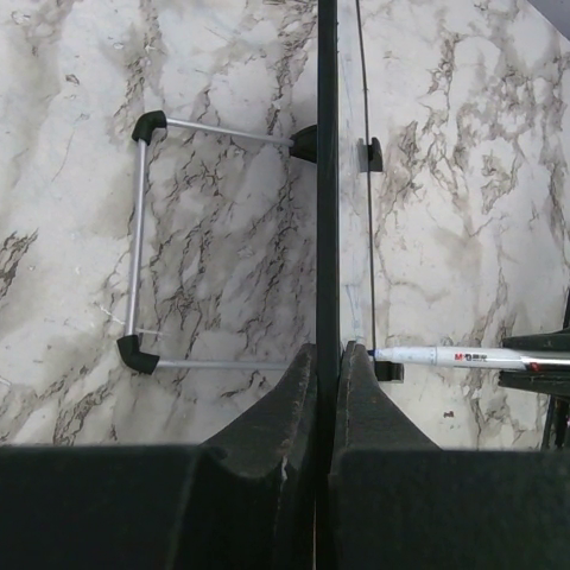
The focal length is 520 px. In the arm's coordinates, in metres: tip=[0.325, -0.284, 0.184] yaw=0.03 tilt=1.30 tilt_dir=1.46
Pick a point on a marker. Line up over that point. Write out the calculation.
Marker: at (460, 356)
Where the gripper would land: (204, 428)
Error right in the picture ≈ 0.092 m
Error up in the picture ≈ 0.025 m
Picture right, in the arm's axes = (cos(yaw), sin(yaw)) = (cos(0.03), sin(0.03)) = (1.000, 0.030)
Picture up, in the arm's axes = (-sin(yaw), cos(yaw)) = (-0.030, 1.000)
Move = error right * picture right + error up * picture up = 0.092 * (1.000, 0.030) + 0.025 * (-0.030, 1.000) = (0.091, 0.028) m
New position = tip + move = (0.325, -0.284) + (0.091, 0.028) = (0.416, -0.256) m
Distance to move = sqrt(0.091^2 + 0.028^2) = 0.095 m
Lined up already (within 0.02 m)? 0.095 >= 0.02, so no
